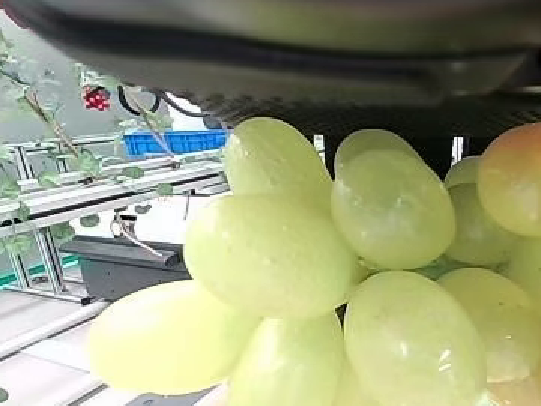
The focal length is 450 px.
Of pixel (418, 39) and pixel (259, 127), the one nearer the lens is pixel (418, 39).
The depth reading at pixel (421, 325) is sixty-seven millimetres.
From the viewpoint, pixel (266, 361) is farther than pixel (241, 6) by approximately twenty-seven millimetres.
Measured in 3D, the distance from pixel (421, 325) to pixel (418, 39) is forty-one millimetres.
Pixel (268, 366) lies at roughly seventy-eight millimetres from the camera.
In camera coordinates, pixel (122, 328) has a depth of eighty-seven millimetres.
